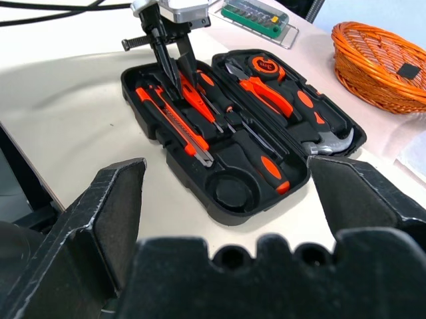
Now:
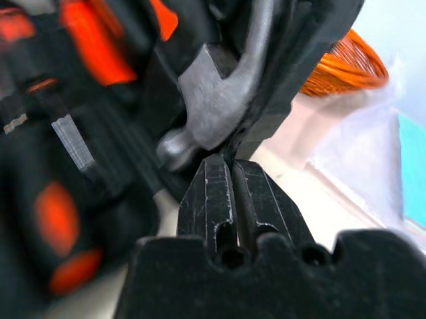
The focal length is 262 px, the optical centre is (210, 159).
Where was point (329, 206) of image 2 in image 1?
[412, 187]
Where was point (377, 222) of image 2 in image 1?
out of view
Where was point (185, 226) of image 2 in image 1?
on the gripper
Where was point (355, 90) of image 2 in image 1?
out of view
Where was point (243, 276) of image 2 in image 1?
on the gripper
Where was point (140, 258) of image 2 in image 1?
on the gripper
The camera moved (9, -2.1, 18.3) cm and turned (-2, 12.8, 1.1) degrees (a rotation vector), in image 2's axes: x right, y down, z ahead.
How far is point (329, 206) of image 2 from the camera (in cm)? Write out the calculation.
In image 1: (412, 187)
Lens distortion: small
Corrected for the turn = (412, 187) rotated by (2, -12.8, -1.1) degrees = (331, 172)
Disparity in y = 172 - 206 = -34 px
Pixels from centre = 172 - 159 = 13 px
Depth = (focal length * move down - pixels from centre * move ahead) / disparity = (262 * (-2.1) - 13 * 18.3) / (-34) = (-550.2 - 237.9) / (-34) = -788.1 / (-34) = 23.2 cm
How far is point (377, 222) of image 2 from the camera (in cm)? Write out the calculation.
In image 1: out of view, so can't triangulate
Depth by eye ≈ 24.0 cm
